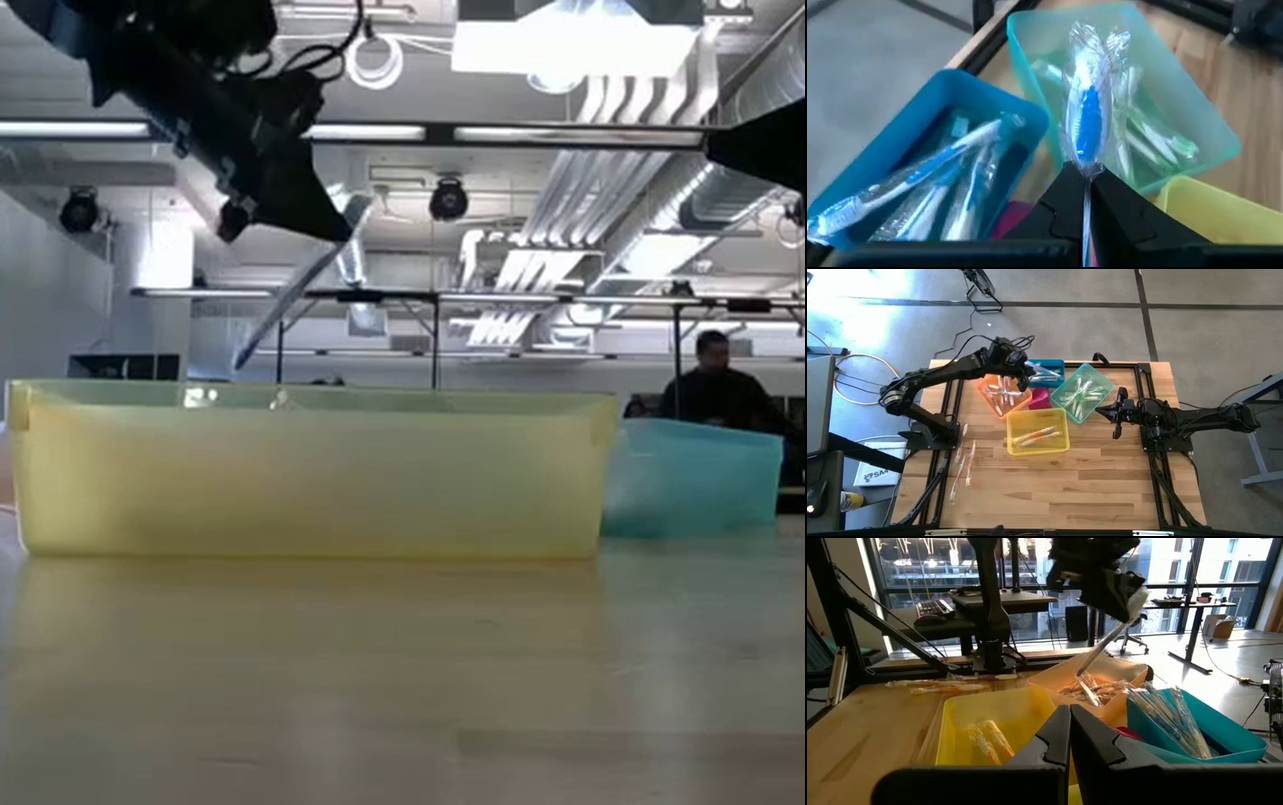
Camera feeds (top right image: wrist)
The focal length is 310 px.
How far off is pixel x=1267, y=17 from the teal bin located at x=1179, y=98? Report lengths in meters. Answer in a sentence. A string stretched from the teal bin located at x=1179, y=98 to pixel x=1267, y=17 would measure 0.259 m.
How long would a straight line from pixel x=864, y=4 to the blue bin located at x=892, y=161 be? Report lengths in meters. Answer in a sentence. The straight-line distance between pixel x=864, y=4 and the blue bin located at x=892, y=161 is 1.766 m.
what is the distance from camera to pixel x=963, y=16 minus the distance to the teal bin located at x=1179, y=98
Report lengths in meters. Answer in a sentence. Compared with the teal bin located at x=1179, y=98, pixel x=963, y=16 is farther from the lens by 1.329 m.
